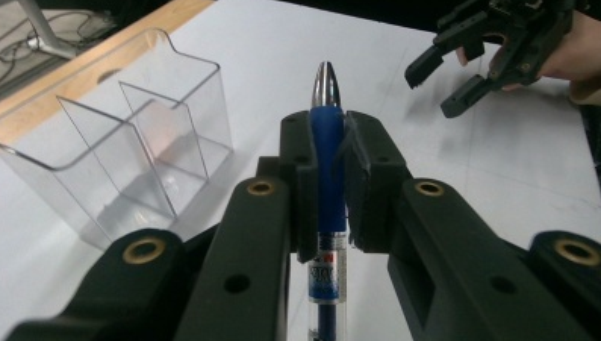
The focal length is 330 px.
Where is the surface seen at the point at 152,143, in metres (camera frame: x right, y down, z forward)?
(-0.089, -0.016, 0.198)

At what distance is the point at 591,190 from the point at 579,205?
26 millimetres

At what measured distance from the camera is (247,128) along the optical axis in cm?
32.1

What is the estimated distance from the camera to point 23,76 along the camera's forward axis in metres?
1.44

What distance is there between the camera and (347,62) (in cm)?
40.7

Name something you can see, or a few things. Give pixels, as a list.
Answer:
- clear plastic two-compartment organizer box [127,132]

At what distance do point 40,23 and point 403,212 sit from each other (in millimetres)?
1931

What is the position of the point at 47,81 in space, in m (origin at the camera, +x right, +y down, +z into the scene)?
(-0.307, -0.108, 0.399)

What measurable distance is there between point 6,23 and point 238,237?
2406 mm

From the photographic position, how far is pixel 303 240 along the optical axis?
8.6 cm

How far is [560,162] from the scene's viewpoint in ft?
0.99

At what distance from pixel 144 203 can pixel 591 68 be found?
16.44 inches

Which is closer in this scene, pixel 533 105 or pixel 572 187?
pixel 572 187

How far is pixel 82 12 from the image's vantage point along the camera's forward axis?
72.08 inches

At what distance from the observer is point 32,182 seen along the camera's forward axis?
7.01 inches

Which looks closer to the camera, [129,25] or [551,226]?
[551,226]

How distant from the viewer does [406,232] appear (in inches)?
3.04

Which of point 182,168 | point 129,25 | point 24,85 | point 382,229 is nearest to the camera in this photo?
point 382,229
